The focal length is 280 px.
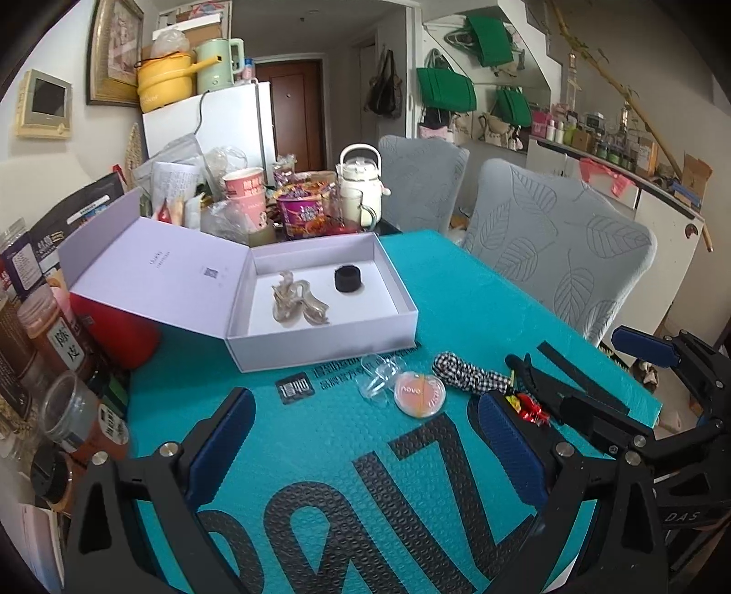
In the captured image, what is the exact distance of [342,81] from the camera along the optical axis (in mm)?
2576

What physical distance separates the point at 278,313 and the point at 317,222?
292mm

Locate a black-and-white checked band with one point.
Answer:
(466,373)

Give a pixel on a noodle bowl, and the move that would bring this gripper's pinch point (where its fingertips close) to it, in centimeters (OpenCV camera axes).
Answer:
(304, 215), offset (-12.8, -23.7, 44.2)

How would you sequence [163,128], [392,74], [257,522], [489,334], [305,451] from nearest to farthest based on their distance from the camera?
[257,522]
[305,451]
[489,334]
[163,128]
[392,74]

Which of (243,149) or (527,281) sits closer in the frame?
(527,281)

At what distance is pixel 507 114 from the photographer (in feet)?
5.512

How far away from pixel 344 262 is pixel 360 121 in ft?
9.544

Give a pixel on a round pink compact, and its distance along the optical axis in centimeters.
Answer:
(419, 394), 27.9 centimeters

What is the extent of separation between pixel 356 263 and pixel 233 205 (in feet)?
0.820

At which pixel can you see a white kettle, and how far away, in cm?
(363, 188), 59.1 cm

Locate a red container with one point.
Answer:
(119, 334)

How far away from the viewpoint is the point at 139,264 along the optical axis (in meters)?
0.279

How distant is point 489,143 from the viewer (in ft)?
6.250

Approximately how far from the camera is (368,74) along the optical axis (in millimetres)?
2164

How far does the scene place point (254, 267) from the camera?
1.512ft

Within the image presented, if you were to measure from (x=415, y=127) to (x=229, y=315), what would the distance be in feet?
6.496

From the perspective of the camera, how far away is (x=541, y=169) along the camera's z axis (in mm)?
1274

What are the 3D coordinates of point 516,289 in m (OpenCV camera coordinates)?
(0.259, -0.034, 0.428)

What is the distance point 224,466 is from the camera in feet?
0.249

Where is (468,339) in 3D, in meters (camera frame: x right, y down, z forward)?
(0.141, 0.041, 0.358)

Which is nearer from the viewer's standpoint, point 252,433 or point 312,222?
point 252,433

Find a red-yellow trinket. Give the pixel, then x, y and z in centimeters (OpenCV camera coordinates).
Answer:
(528, 407), at (17.2, 10.3, 24.4)
